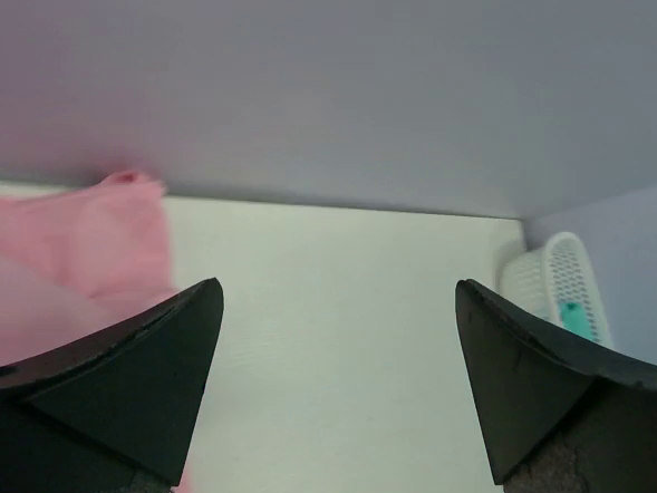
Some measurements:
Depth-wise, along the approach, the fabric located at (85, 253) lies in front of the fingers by 91 mm.
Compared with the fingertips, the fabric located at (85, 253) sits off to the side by 176 mm to the left.
